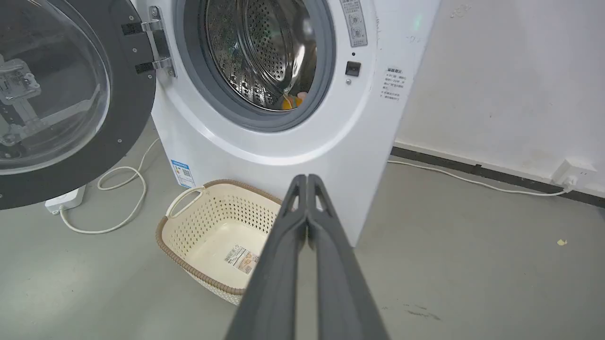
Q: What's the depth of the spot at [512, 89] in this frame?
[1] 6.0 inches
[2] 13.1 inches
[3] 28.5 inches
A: [3] 28.5 inches
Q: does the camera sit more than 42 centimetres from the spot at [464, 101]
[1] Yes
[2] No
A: [1] Yes
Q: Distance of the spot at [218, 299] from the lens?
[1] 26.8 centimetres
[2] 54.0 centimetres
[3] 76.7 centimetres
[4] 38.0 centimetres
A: [2] 54.0 centimetres
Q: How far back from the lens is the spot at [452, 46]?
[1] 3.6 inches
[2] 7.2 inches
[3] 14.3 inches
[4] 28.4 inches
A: [4] 28.4 inches
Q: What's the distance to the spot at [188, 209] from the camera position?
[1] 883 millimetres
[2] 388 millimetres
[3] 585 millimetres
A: [3] 585 millimetres
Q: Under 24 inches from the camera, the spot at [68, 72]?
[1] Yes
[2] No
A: [1] Yes
